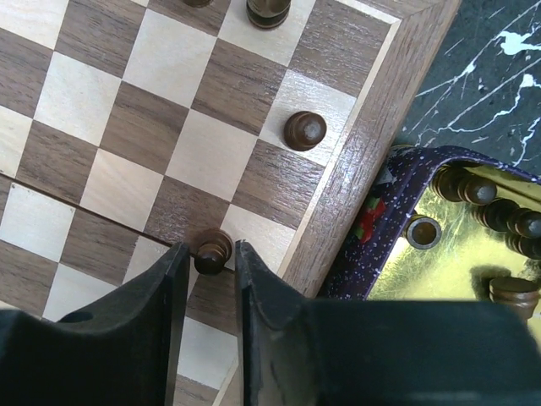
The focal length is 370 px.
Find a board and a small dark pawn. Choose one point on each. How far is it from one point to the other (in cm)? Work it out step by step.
Board: at (77, 117), depth ≈ 15.5 cm
Small dark pawn: at (527, 223), depth ≈ 14.7 cm
Difference across the image ≈ 19.0 cm
Depth difference = 15.5 - 14.7 = 0.8 cm
Distance = √(difference across the image² + depth difference²) = √(19.0² + 0.8²) = 19.0 cm
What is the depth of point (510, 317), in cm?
3.4
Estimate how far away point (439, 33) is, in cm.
14.1
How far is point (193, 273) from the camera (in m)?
0.165
